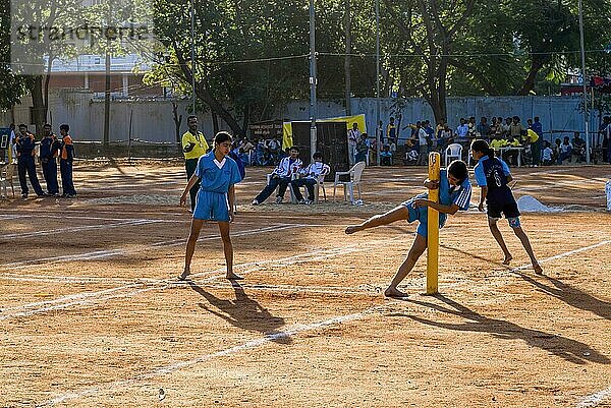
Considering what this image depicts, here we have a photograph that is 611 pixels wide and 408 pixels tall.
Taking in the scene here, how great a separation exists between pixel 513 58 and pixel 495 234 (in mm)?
36389

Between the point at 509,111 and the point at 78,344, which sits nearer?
the point at 78,344

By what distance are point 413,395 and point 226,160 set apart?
19.9 feet

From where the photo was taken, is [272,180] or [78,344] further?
[272,180]

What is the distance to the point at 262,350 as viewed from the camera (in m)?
8.98

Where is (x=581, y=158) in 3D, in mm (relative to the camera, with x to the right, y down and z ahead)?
(10636, -1763, 42531)

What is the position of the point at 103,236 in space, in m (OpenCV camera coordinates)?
(-3.37, 0.54, 18.42)

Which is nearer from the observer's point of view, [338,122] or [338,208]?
[338,208]

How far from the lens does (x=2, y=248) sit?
16.9 metres

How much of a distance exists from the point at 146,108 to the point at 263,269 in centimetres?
4331

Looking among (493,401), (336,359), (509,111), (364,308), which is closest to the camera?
(493,401)

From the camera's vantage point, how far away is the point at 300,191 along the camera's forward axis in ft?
85.6

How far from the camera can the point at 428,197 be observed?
11633 mm

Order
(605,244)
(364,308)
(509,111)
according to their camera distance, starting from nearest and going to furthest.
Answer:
(364,308)
(605,244)
(509,111)

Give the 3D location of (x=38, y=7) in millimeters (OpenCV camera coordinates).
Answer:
(-13283, -9766, 54938)

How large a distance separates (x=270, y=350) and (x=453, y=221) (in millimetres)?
11792

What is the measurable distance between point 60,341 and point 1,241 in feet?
29.7

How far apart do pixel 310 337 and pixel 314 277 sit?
3.66 meters

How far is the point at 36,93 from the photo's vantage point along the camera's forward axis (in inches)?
2174

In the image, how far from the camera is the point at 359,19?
173ft

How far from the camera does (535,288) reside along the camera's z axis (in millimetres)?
12164

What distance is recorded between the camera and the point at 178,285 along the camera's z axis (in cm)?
1260

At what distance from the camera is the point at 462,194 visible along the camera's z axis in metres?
11.5
